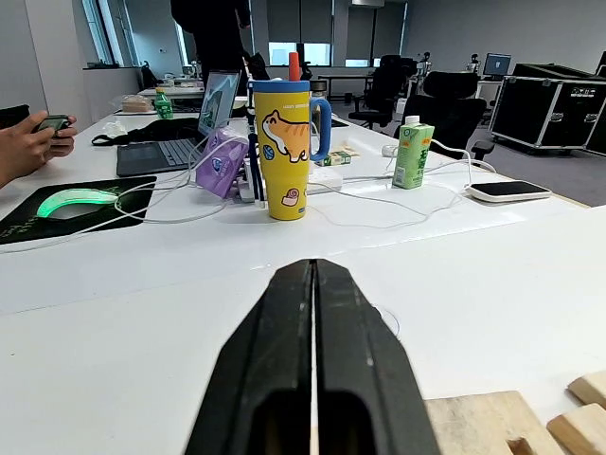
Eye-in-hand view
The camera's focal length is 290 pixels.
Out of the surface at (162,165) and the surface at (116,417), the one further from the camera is the surface at (162,165).
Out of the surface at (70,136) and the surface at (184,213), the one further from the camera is the surface at (70,136).
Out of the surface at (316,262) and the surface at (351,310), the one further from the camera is the surface at (316,262).
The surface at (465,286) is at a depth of 342 mm.
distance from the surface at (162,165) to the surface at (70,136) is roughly 196 mm
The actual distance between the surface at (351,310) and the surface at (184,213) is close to 516 mm.
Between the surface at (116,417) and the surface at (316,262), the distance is 220 mm.
